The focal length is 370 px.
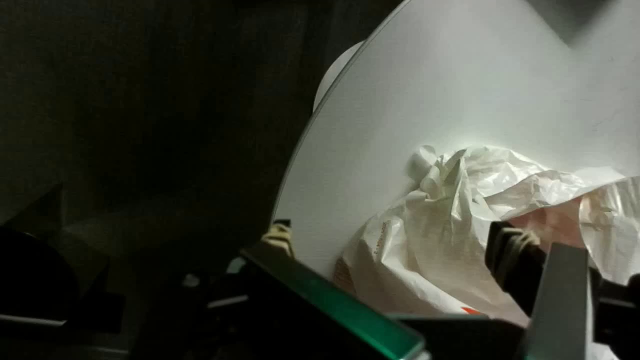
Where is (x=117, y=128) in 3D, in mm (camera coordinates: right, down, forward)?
(-661, -173, 1186)

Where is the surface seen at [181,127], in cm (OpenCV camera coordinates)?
(-46.3, -17.9, 121.2)

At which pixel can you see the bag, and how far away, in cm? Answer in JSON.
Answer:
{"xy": [439, 235], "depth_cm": 40.8}

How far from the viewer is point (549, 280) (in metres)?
0.103

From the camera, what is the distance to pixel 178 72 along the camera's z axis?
3.767 feet

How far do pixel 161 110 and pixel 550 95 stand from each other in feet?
3.641

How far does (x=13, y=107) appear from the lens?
1119 mm

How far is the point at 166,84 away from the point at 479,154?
104.0 cm

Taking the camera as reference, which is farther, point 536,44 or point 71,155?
point 71,155

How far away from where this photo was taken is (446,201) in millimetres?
401

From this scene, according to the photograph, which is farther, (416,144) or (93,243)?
(93,243)

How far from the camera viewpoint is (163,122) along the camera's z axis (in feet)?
3.936

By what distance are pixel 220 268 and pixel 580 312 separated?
1439 millimetres

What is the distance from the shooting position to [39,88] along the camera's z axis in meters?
1.107

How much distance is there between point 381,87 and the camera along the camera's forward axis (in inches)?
14.76

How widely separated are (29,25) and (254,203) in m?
0.839

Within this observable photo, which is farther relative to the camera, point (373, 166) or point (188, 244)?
point (188, 244)

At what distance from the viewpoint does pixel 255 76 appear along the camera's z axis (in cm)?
117.6
